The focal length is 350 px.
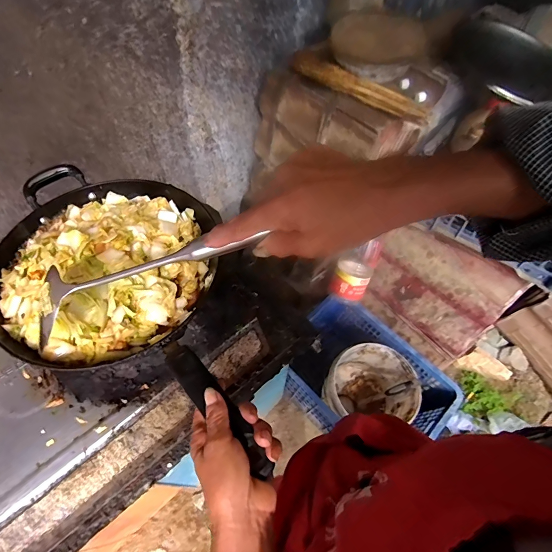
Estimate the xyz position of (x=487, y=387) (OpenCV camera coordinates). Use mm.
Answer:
(761, 406, 1362)

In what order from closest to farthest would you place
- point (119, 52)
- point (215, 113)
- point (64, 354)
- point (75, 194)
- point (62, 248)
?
point (64, 354), point (62, 248), point (75, 194), point (119, 52), point (215, 113)

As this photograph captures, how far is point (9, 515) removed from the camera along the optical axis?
442 mm

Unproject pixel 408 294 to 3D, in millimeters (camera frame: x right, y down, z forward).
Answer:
(418, 56, 1167)

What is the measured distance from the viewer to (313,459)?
18.56 inches

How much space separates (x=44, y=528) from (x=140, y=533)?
753mm

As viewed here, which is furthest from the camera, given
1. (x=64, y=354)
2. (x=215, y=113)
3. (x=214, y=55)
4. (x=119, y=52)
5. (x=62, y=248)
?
(x=215, y=113)

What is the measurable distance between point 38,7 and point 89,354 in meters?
0.621

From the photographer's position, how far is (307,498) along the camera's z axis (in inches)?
17.14

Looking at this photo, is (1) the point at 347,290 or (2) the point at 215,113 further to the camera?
(1) the point at 347,290

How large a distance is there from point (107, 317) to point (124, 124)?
57.2cm

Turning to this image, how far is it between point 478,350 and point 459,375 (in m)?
0.121

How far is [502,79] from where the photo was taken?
0.928 meters

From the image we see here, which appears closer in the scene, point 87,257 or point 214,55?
point 87,257

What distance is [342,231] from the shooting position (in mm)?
245

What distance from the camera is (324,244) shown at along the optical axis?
250 millimetres

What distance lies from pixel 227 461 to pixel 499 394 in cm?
138.4

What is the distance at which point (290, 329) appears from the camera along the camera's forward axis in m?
0.711

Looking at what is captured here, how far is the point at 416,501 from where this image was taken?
249 millimetres

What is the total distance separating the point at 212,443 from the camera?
0.304 meters

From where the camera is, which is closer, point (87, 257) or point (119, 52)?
point (87, 257)

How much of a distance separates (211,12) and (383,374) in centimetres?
119.5

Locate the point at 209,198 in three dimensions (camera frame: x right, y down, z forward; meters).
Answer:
(-0.237, -0.271, 1.194)
